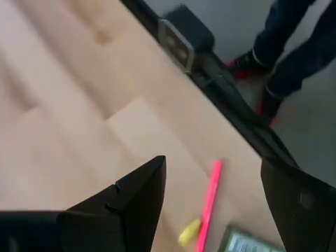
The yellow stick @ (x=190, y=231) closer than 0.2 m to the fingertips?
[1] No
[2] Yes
[2]

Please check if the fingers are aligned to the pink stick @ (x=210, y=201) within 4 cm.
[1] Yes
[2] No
[2]

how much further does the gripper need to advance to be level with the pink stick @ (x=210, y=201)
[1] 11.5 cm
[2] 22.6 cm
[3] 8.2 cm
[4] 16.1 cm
[3]

